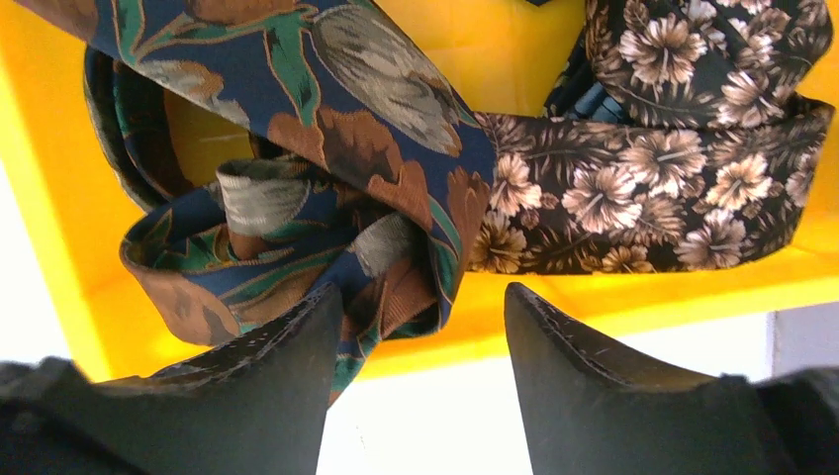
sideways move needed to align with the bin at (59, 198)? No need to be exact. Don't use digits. one hundred eighteen millimetres to the left
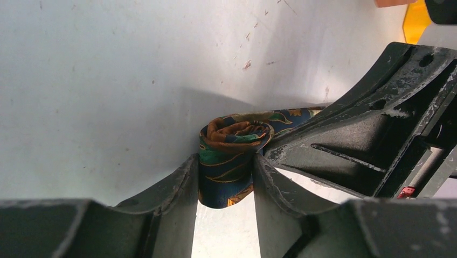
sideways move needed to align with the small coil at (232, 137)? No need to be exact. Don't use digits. four millimetres to the right
